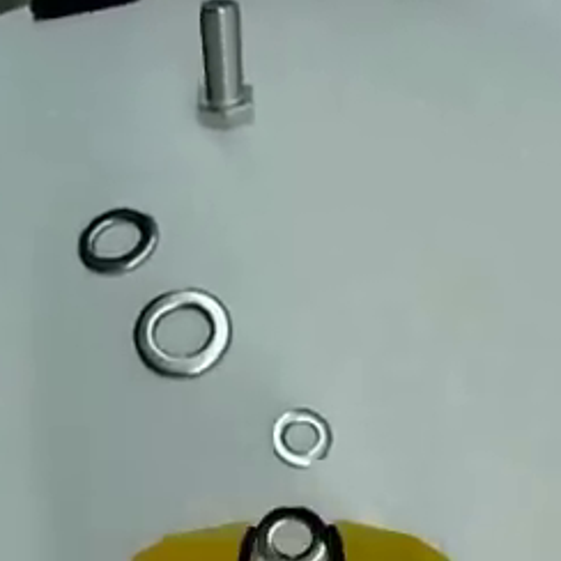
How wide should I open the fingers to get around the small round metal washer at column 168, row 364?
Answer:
0.036 meters
